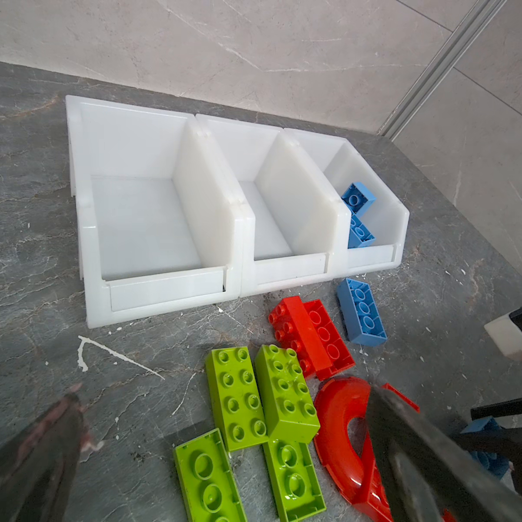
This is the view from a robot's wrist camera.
[INFO] approach-axis distance from the jaw tips to the small blue brick seen at x=361, y=238: 10 in.
[INFO] approach-axis distance from the jaw tips to the blue lego seen at x=364, y=327: 7 in.
[INFO] the blue lego seen at x=364, y=327 horizontal side vs hand: Right.
[INFO] the small blue brick seen at x=361, y=238 lateral offset from jaws: 6 in to the right.
